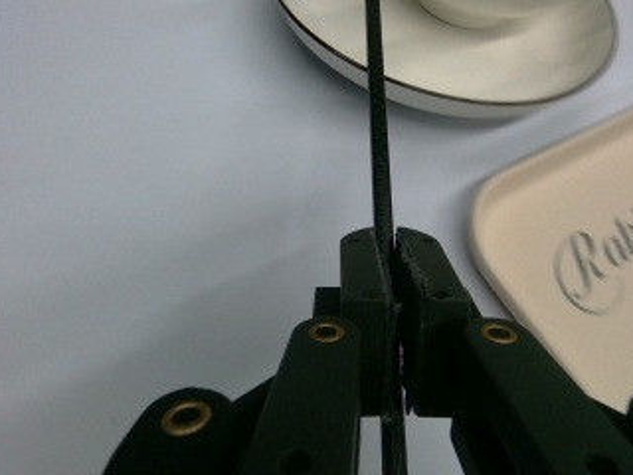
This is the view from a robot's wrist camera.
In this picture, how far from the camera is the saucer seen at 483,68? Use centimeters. Close to 21.6 cm.
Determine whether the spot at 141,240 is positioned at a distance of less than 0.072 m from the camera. no
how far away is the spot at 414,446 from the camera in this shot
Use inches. 5.3 in.
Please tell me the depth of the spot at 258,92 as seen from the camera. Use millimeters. That's 203 mm.
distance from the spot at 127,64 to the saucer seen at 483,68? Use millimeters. Close to 174 mm.
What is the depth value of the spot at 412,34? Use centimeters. Somewhere near 22.2 cm.
